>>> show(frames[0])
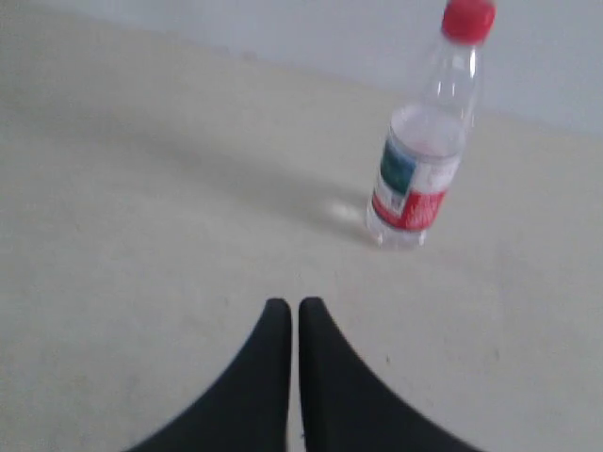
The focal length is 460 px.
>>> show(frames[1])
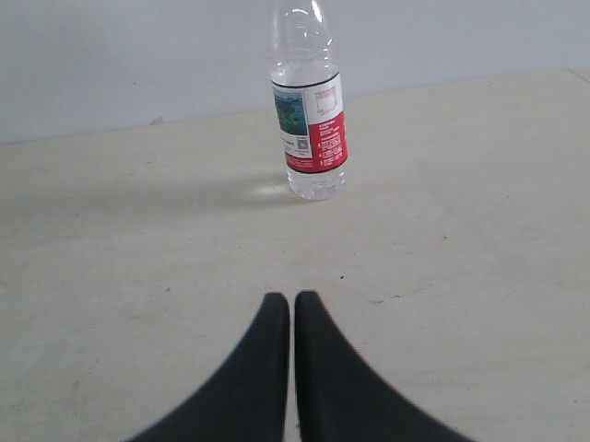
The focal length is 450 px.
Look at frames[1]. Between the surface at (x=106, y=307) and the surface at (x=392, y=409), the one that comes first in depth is the surface at (x=392, y=409).
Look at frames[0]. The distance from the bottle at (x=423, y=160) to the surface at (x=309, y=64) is 30.3 centimeters.
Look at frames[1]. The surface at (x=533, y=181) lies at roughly 44.3 centimeters from the camera.
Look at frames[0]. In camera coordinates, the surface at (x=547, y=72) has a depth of 55.4 centimeters.
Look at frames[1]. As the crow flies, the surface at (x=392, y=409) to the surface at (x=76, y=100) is 68.7 centimeters.
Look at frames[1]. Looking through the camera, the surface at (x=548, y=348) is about 29.8 centimeters away.
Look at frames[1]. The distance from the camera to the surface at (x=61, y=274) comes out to 42.6 centimeters.
